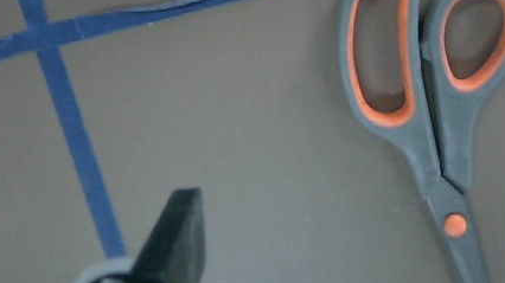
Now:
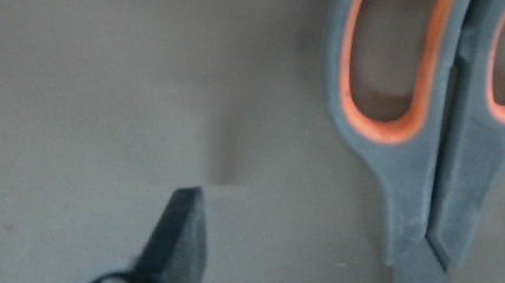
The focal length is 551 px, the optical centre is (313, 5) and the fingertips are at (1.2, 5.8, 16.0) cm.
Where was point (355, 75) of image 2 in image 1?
[364, 89]
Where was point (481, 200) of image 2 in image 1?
[468, 143]
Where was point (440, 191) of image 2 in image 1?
[441, 144]
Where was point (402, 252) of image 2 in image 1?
[430, 189]
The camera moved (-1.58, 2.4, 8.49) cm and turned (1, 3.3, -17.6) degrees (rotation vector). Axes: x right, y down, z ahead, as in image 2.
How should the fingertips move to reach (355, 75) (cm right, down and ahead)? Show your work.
Match in image 1: (364, 89)
Lens distortion: small
Corrected for the turn = (364, 89) rotated by (-1, -3.3, 17.6) degrees = (303, 105)
Shift in x = 303 − 355 = -52 px
Pixels from centre = 303 − 313 = -10 px
Depth = (focal length × move right − pixels from centre × move ahead) ÷ shift = (551 × (-1.58) − (-10) × 8.49) ÷ (-52) = (-870.58 − (-84.9)) ÷ (-52) = -785.68 ÷ (-52) = 15.1 cm
Right of the camera = (x − centre x) × depth ÷ focal length = (355 − 313) × 15.1 ÷ 551 = 1.2 cm
Down from the camera = (y − centre y) × depth ÷ focal length = (75 − 5) × 15.1 ÷ 551 = 1.9 cm
Offset = (right, down, depth) − fingertips = (1.2, 1.9, 15.1) − (1.2, 5.8, 16.0) = (0.0, -3.9, -0.9) cm
If I closed now, would that point be between the fingertips? no
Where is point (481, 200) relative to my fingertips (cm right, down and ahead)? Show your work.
Match in image 1: (468, 143)
Lens distortion: small
Corrected for the turn = (468, 143) rotated by (-1, -3.3, 17.6) degrees = (386, 187)
Shift in x = 386 − 481 = -95 px
Pixels from centre = 386 − 313 = 73 px
Depth = (focal length × move right − pixels from centre × move ahead) ÷ shift = (551 × (-1.58) − 73 × 8.49) ÷ (-95) = (-870.58 − 619.77) ÷ (-95) = -1490.35 ÷ (-95) = 15.7 cm
Right of the camera = (x − centre x) × depth ÷ focal length = (481 − 313) × 15.7 ÷ 551 = 4.8 cm
Down from the camera = (y − centre y) × depth ÷ focal length = (200 − 5) × 15.7 ÷ 551 = 5.6 cm
Offset = (right, down, depth) − fingertips = (4.8, 5.6, 15.7) − (1.2, 5.8, 16.0) = (3.6, -0.2, -0.3) cm
If I closed now, would that point be between the fingertips? maybe
